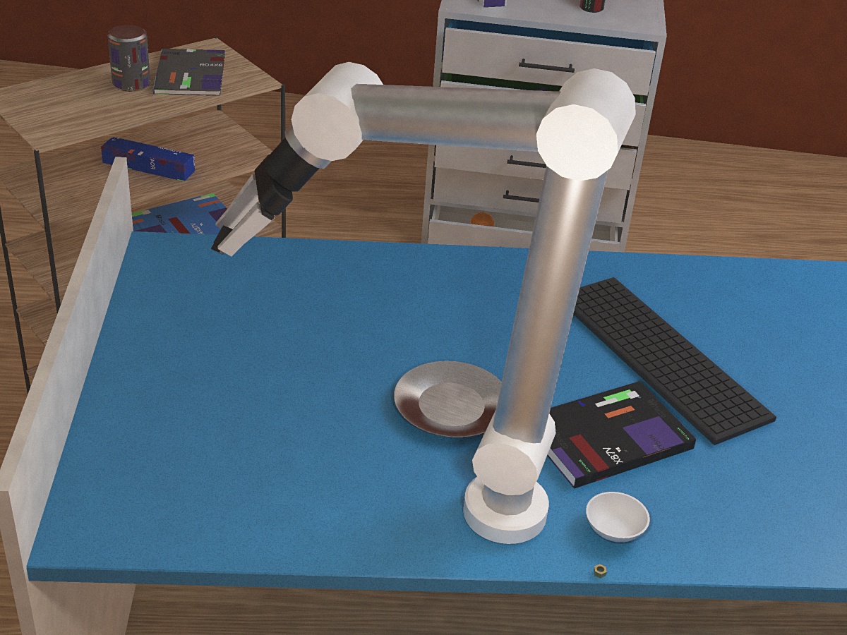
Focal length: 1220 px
Q: Guess how far the plate @ <448, 398> is from the lens. Roughly is fine.
A: 6ft, roughly.
Q: Could you tell me how far apart the book @ <614, 434> and the nut @ <601, 569> really are? Roughly is fine.
A: Close to 1ft.
Q: Quick one: depth of the bowl @ <617, 516>? Roughly is fine.
A: Estimated at 6ft.
